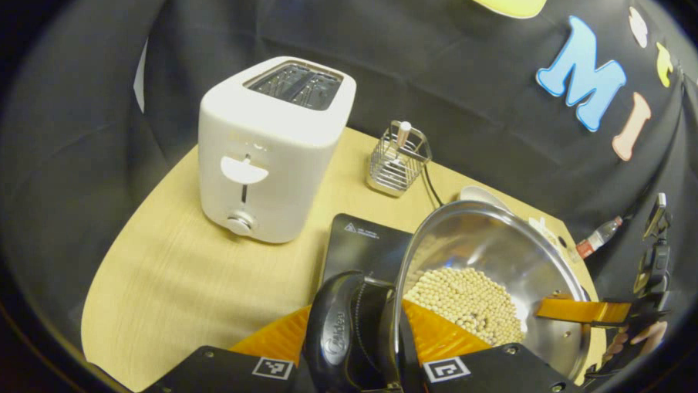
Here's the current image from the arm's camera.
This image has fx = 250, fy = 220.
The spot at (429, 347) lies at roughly 0.087 metres from the camera.
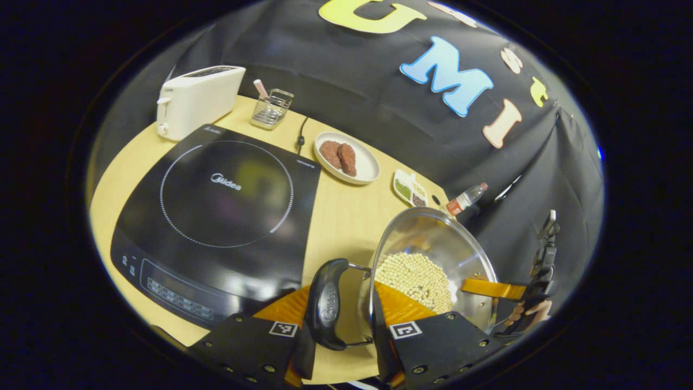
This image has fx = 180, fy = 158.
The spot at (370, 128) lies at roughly 0.506 metres from the camera.
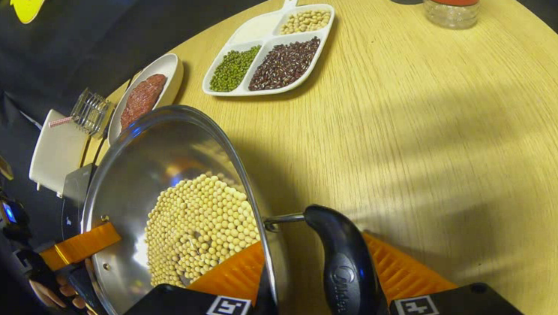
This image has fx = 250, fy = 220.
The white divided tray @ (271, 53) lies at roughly 0.259 metres from the camera.
